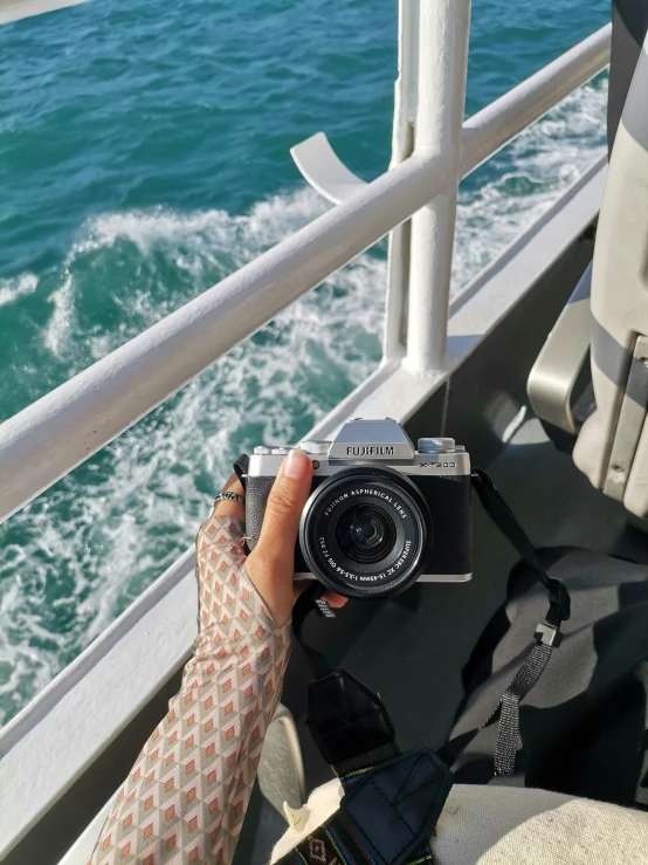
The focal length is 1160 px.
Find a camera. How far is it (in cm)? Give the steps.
Pixel: (374, 510)
Opposite edges: (246, 492), (470, 522)
Size in the image = sqrt((470 - 246)^2 + (522 - 492)^2) = 226 px
Actual size ≈ 12.1 cm
Depth = focal length * actual size / size in the image = 1160 * 12.1 / 226 = 62.1 cm
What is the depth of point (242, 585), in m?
0.581
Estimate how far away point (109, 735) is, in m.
0.679
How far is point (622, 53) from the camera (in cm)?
66.4
